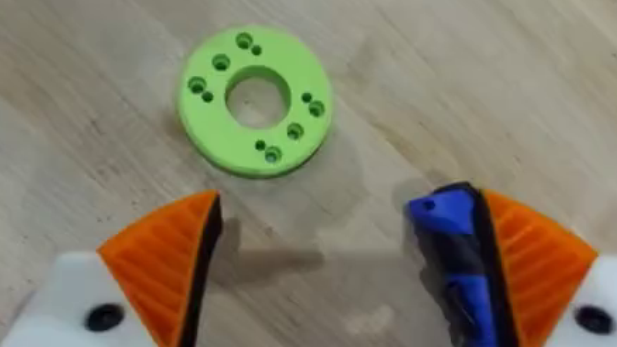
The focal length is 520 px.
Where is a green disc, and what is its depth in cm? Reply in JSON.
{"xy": [250, 51], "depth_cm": 30.1}
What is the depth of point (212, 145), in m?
0.288
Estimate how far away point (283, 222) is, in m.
0.311
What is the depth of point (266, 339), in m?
0.299
